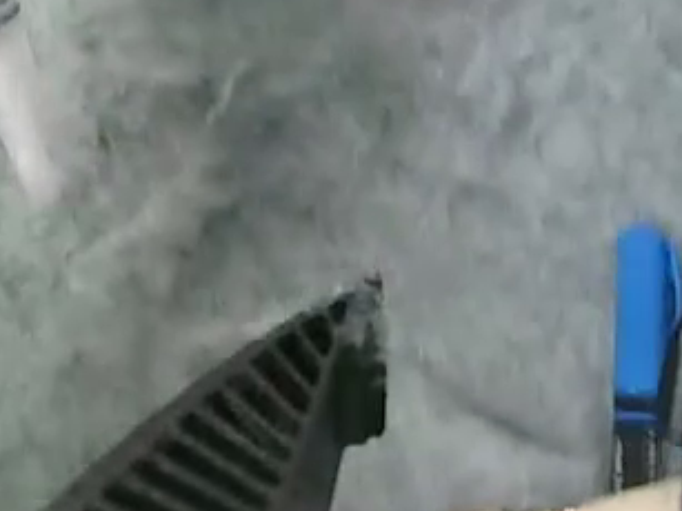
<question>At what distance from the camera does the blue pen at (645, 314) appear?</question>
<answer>22.4 centimetres.</answer>
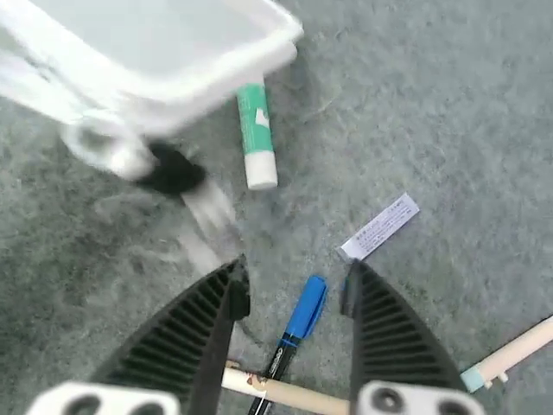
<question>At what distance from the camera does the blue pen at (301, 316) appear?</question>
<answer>24.2 centimetres.</answer>
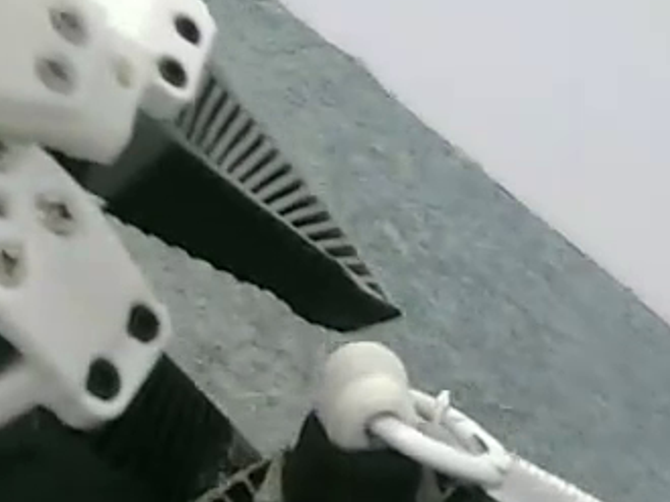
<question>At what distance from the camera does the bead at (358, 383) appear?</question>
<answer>12.3 centimetres.</answer>
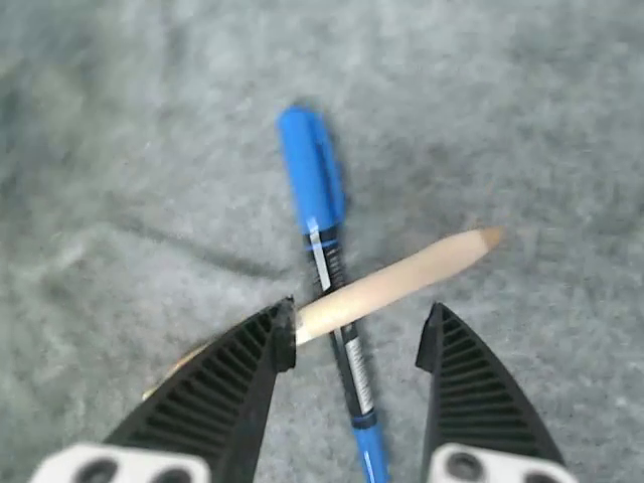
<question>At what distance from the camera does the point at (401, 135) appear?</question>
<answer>15.2 centimetres.</answer>
